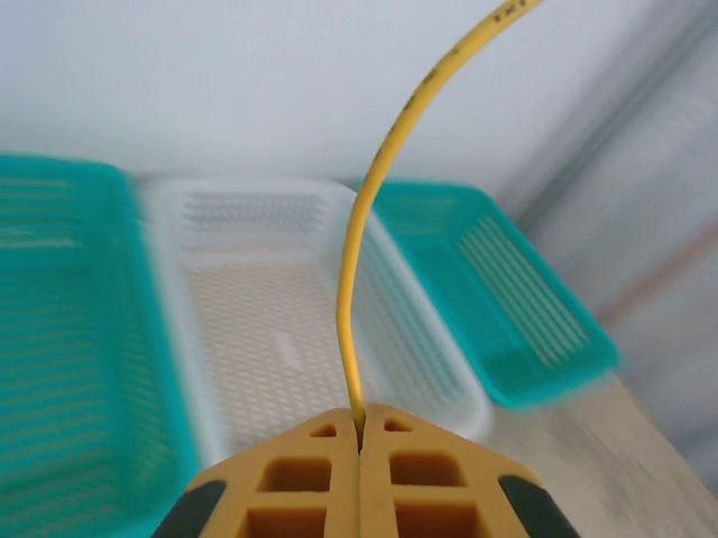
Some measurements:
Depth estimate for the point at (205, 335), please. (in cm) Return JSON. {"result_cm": 46.1}
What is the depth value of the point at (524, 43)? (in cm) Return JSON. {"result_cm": 63.2}
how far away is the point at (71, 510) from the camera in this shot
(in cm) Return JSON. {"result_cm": 32.4}
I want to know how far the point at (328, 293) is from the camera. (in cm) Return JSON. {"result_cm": 57.3}
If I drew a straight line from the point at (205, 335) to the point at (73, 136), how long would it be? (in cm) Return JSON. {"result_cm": 27.3}
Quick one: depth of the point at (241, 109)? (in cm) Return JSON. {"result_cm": 53.8}
